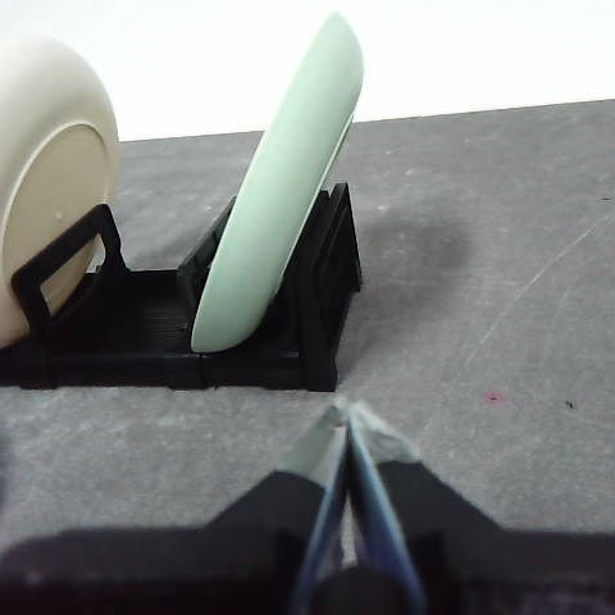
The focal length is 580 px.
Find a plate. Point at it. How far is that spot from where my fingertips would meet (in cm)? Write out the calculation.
Where the fingertips would meet: pixel (349, 417), depth ~ 13.4 cm
Plate: pixel (295, 154), depth ~ 24.1 cm
Ahead = object depth - fingertip depth = 24.1 - 13.4 = 10.7 cm
Right of the fingertips ~ -2.3 cm
Down from the fingertips ~ -8.9 cm
Distance = sqrt(ahead**2 + right**2 + down**2) = sqrt(10.7**2 + (-2.3)**2 + (-8.9)**2) = 14.1 cm
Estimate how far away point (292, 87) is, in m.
0.24
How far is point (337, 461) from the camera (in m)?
0.10
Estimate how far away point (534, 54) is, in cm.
68.1
